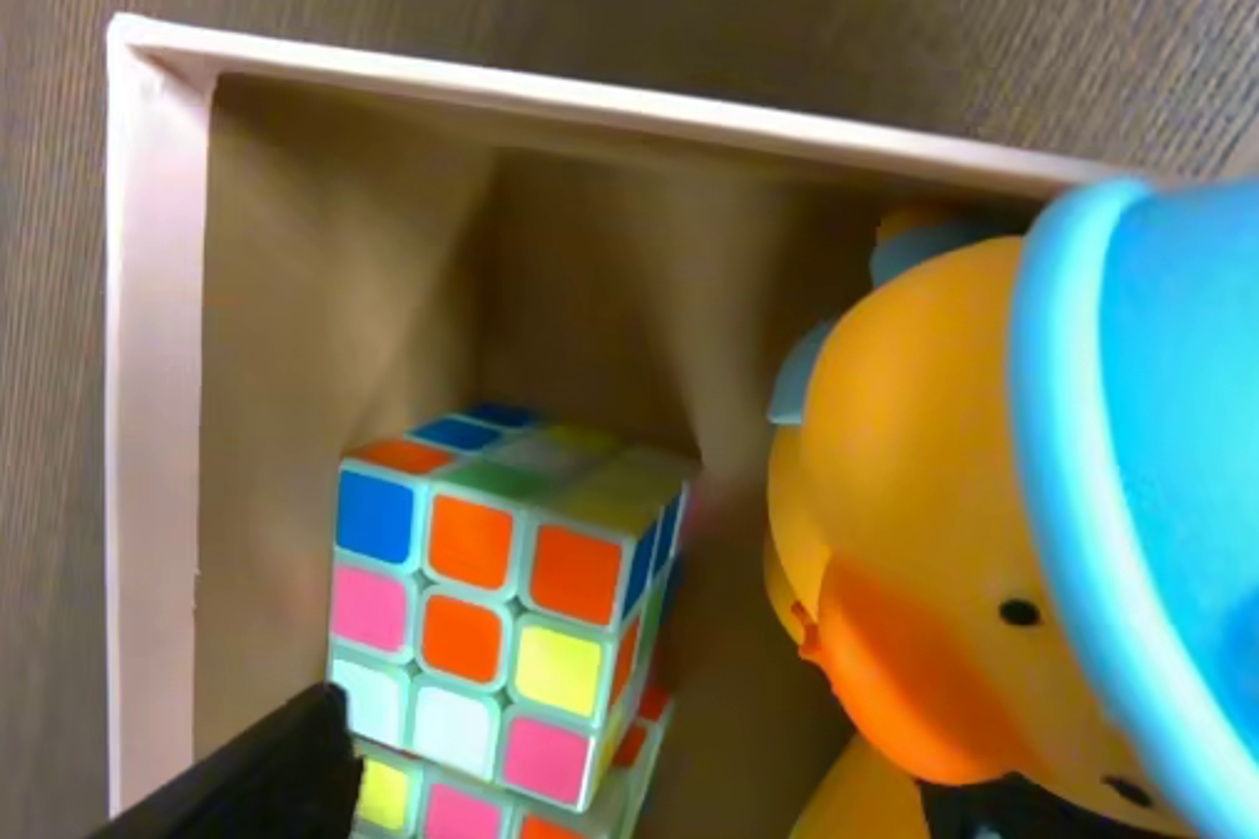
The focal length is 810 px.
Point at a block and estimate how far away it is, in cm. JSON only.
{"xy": [456, 718], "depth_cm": 14.9}
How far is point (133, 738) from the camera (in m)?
0.113
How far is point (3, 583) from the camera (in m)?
0.262
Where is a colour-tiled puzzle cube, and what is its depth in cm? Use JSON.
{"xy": [511, 514], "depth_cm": 13.6}
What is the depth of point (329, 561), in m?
0.148
